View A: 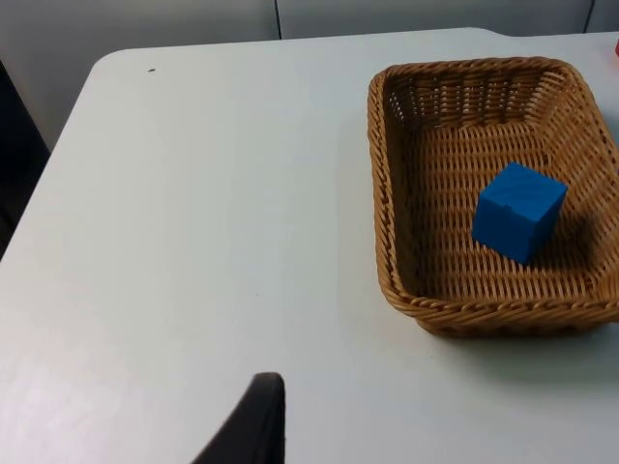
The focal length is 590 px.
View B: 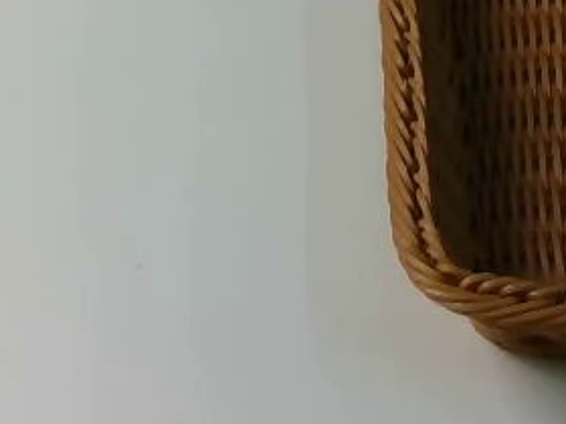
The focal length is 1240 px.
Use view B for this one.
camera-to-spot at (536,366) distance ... 46.8 cm.
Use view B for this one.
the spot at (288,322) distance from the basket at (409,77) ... 10.7 cm.
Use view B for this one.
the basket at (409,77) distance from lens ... 47.5 cm.
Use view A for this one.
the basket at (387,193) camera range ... 48.3 cm.
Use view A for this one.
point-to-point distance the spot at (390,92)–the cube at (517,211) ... 20.4 cm.
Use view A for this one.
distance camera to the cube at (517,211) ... 45.9 cm.
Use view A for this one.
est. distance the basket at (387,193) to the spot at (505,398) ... 17.9 cm.
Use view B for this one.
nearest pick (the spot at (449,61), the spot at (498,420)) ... The spot at (498,420).
